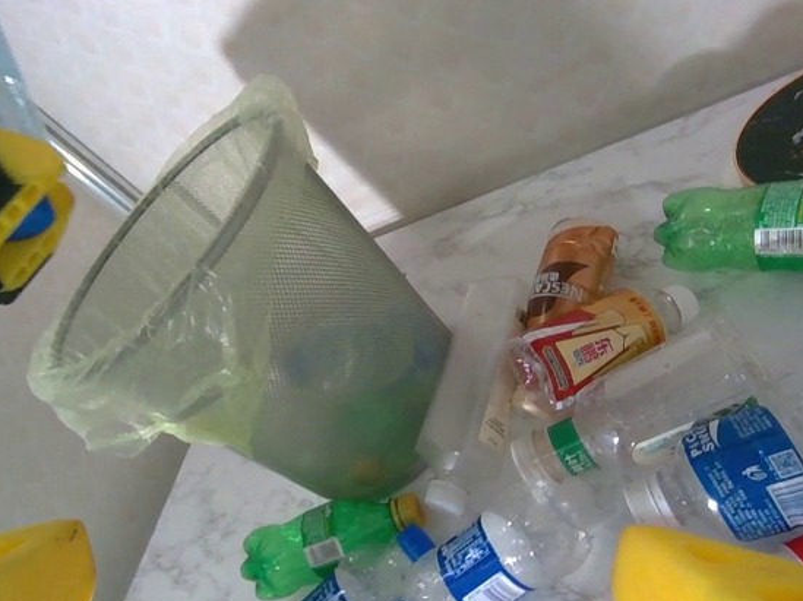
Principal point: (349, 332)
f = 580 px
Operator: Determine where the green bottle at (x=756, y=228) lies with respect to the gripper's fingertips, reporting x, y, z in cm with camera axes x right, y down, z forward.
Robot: 26.6, -10.4, 28.0
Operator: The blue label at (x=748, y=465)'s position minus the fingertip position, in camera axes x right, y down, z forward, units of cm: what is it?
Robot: 20.4, 3.2, 19.9
